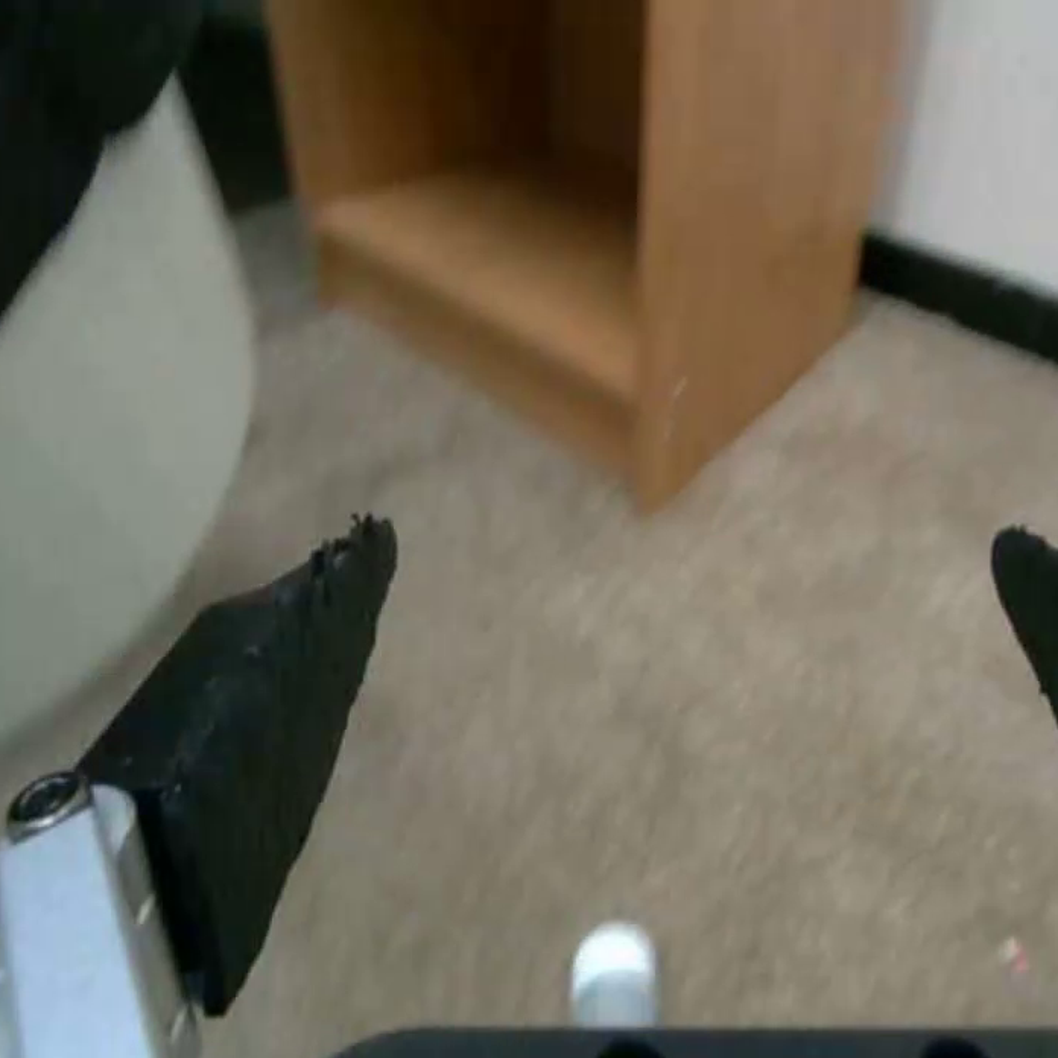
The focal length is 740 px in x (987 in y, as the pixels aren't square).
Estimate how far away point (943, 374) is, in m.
0.633
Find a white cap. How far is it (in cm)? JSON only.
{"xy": [613, 966], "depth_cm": 28.3}
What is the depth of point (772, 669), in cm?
41.1
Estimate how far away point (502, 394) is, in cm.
56.8
